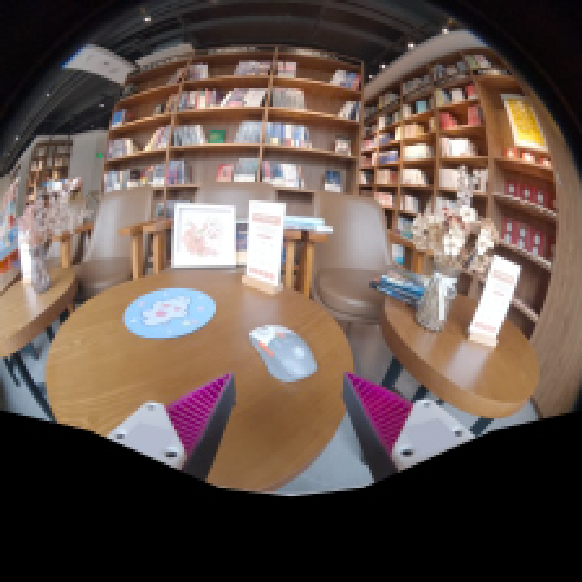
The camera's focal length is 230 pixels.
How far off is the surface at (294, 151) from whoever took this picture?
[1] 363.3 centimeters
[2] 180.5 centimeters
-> 2
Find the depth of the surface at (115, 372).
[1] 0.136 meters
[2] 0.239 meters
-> 2
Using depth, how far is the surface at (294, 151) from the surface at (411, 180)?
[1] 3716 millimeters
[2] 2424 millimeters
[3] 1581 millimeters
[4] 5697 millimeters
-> 3
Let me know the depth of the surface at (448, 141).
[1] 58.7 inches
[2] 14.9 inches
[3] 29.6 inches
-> 1
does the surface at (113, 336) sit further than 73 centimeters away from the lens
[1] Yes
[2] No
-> 2
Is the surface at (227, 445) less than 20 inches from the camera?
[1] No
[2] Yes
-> 2
